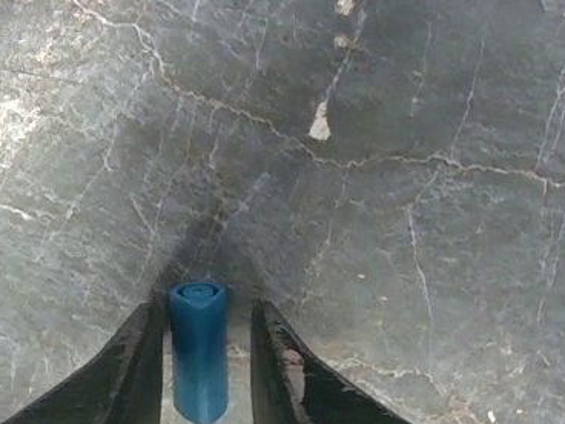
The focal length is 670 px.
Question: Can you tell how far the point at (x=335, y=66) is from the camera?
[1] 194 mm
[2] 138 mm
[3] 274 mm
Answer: [2]

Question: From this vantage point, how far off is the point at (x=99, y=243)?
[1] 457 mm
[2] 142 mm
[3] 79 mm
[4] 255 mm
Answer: [2]

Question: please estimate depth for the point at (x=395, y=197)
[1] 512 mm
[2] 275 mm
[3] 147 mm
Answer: [3]

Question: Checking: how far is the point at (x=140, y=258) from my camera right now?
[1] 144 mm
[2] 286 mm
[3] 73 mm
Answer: [1]

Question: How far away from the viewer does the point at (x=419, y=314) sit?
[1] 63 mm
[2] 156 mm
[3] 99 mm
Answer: [2]

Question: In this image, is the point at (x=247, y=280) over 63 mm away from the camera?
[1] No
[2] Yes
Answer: [2]

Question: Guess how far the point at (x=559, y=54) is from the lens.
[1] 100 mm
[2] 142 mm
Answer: [2]

